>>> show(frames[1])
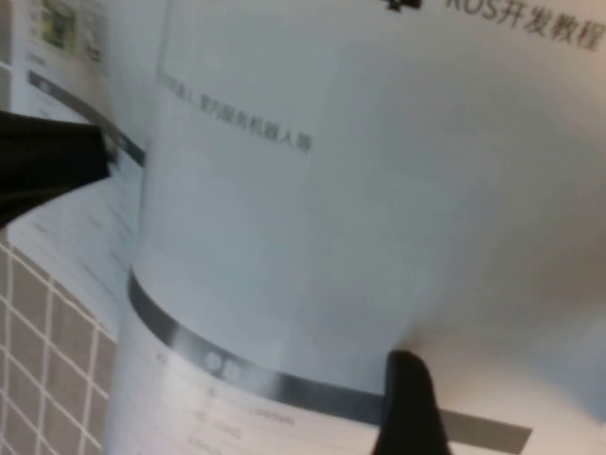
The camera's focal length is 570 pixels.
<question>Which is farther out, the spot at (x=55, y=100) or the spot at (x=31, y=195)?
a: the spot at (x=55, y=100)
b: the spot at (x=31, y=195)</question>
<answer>a</answer>
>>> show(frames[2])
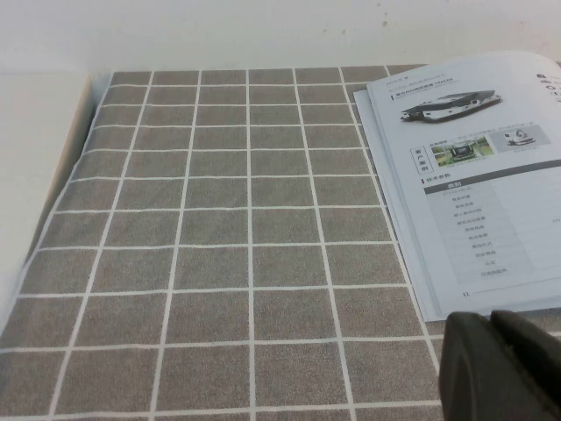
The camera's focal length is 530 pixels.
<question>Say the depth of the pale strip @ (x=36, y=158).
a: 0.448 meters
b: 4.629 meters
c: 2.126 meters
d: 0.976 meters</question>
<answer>a</answer>
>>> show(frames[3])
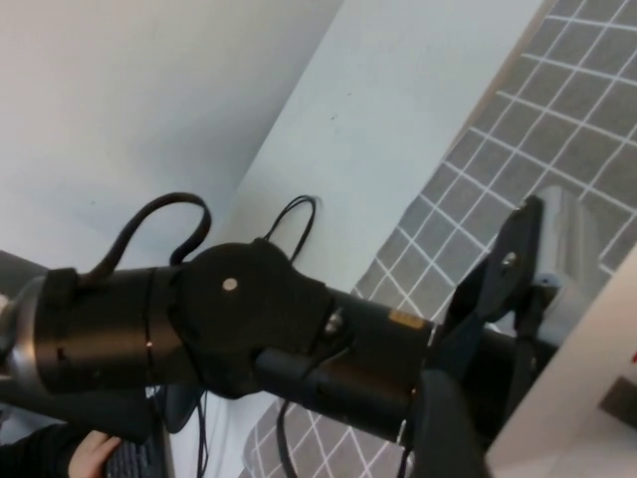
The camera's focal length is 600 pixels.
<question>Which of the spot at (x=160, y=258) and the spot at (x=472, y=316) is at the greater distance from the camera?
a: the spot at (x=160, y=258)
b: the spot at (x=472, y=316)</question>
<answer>a</answer>
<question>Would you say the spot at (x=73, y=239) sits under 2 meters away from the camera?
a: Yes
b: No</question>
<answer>a</answer>
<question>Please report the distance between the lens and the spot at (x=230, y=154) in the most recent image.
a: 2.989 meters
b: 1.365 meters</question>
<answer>b</answer>
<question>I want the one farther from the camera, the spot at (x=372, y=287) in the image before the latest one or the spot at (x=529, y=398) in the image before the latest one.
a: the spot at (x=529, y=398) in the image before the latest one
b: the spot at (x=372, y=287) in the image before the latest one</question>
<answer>b</answer>
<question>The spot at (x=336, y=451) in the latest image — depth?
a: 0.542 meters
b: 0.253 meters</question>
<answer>a</answer>
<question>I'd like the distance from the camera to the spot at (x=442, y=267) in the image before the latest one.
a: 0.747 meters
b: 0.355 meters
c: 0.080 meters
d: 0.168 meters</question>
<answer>b</answer>
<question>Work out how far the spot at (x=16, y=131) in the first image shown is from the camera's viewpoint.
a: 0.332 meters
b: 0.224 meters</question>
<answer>b</answer>
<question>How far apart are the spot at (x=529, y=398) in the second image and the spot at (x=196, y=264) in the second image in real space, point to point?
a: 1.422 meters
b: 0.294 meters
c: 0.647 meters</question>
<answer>b</answer>
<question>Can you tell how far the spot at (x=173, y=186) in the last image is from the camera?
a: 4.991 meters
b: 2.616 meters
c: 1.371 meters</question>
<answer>c</answer>
